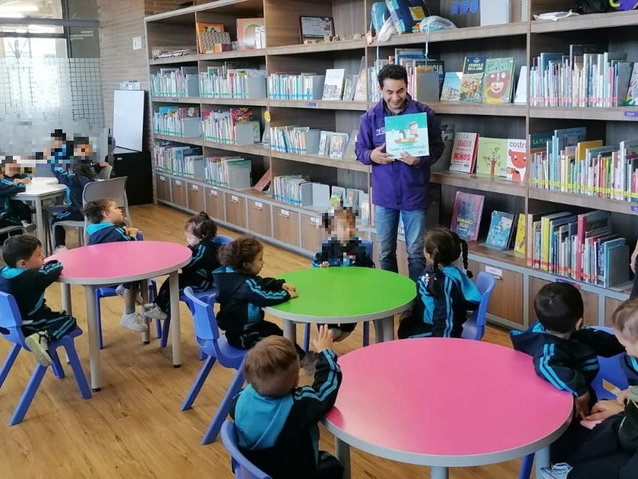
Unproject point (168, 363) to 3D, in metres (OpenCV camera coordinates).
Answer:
(-0.85, 0.70, 3.94)

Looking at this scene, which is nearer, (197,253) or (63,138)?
(197,253)

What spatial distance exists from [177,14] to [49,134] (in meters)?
1.94

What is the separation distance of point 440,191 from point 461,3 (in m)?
1.30

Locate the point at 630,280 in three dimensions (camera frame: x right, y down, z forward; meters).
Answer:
(1.68, 0.22, 3.69)

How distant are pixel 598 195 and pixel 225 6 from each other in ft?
15.4

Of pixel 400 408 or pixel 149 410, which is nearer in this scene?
pixel 400 408

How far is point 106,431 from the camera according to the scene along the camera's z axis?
3178 mm

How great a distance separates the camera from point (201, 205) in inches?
312

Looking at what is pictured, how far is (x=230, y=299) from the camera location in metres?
2.98

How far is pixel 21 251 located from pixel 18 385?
821 millimetres

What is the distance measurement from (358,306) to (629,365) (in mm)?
1131

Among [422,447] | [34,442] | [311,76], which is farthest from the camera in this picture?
[311,76]

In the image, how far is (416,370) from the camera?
2065mm

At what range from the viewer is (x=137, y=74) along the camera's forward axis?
355 inches

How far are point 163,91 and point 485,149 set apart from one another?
5.16 m

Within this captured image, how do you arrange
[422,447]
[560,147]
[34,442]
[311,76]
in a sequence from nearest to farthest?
[422,447]
[34,442]
[560,147]
[311,76]

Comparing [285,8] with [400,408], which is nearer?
[400,408]

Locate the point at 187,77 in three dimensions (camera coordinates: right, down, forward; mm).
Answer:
(-1472, -1806, 7846)

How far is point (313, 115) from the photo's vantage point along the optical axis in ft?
21.3

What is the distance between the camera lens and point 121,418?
3.30m

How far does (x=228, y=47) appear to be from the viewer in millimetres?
7205

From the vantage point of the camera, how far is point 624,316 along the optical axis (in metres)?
1.90
